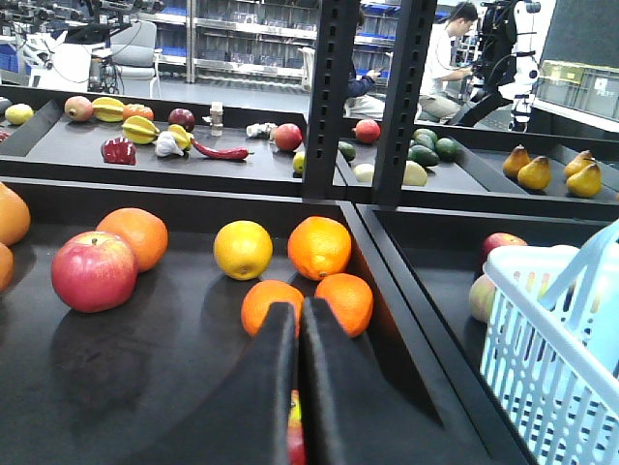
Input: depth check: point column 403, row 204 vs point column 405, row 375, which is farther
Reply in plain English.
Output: Point column 403, row 204 lies farther out.
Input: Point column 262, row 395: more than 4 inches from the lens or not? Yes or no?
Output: No.
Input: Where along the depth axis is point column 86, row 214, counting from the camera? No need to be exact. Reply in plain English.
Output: 31 inches.
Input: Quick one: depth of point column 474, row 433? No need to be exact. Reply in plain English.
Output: Estimated at 15 inches.
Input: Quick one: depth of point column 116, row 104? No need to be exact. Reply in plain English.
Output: Close to 57 inches.
